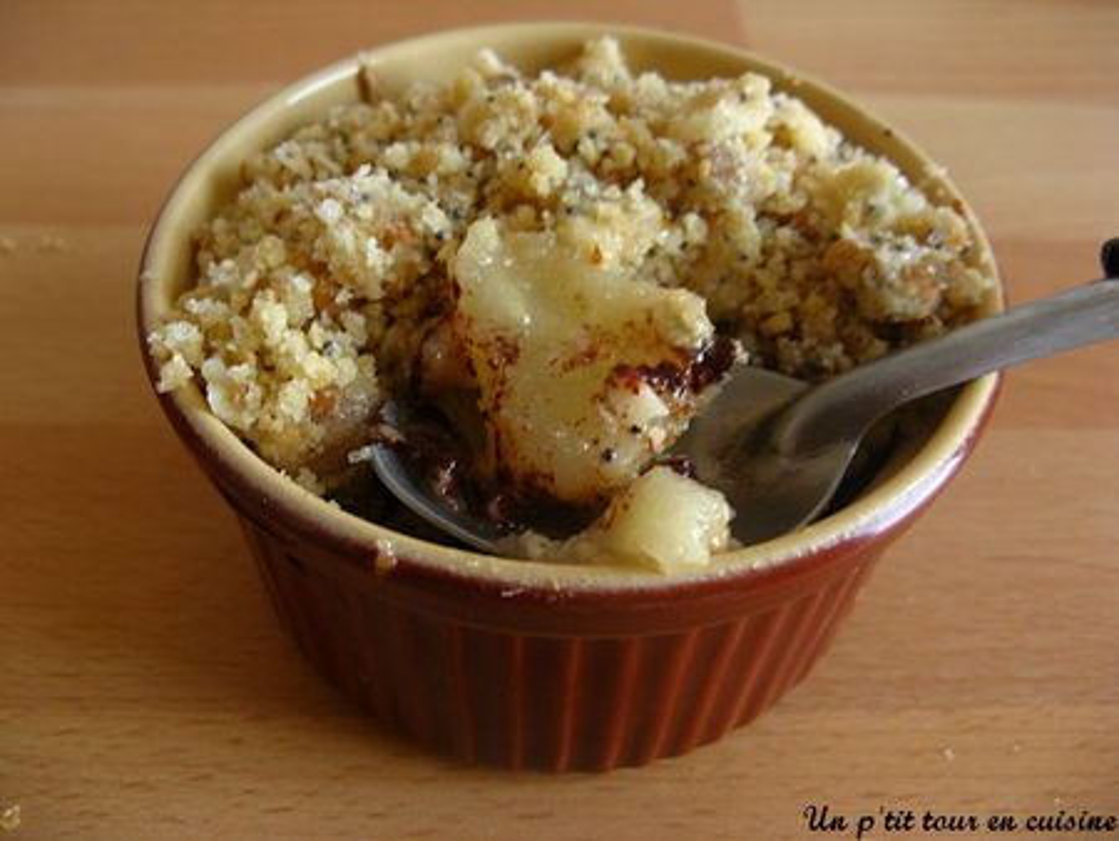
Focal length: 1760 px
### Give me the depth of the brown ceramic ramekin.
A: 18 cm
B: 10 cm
A

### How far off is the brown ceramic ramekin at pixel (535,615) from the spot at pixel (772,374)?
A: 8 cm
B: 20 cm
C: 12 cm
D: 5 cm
D

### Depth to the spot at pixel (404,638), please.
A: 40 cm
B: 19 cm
B

